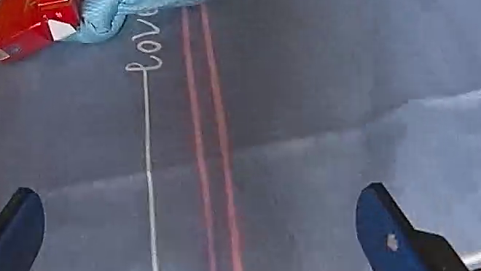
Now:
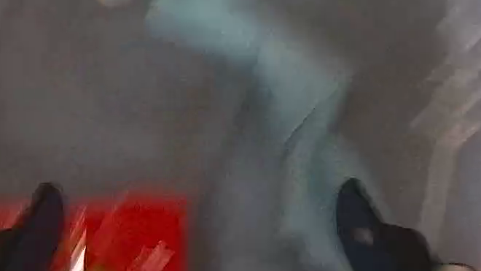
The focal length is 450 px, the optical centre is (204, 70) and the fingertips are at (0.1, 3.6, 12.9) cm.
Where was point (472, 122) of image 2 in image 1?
[162, 55]
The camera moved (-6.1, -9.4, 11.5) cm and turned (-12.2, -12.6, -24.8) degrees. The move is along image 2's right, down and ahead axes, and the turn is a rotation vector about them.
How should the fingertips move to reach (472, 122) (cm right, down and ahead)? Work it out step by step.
Same point in image 1: (162, 55)
Lens distortion: too large to triangulate
Depth ~ 17.2 cm
Right of the camera ~ 11.8 cm
Down from the camera ~ 2.3 cm
From the fingertips = (right, down, depth) - fingertips = (11.8, 2.3, 17.2) - (0.1, 3.6, 12.9) = (11.7, -1.3, 4.3) cm
Between the fingers? no
